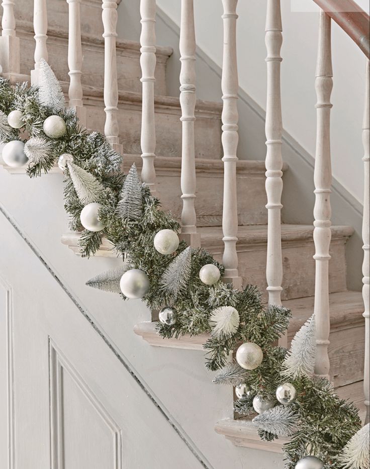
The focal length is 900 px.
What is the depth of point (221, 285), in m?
1.881
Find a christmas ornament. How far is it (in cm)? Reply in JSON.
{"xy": [134, 284], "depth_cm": 190.4}
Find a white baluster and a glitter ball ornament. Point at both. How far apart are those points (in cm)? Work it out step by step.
White baluster: at (324, 194), depth ≈ 180.7 cm
Glitter ball ornament: at (249, 356), depth ≈ 179.7 cm
Offset across the image ≈ 35.6 cm
Depth offset = 180.7 − 179.7 = 1.0 cm
Straight-line distance = √(offset across the image² + depth offset²) = √(35.6² + 1.0²) = 35.6 cm
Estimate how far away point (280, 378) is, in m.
1.804
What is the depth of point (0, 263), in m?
2.345
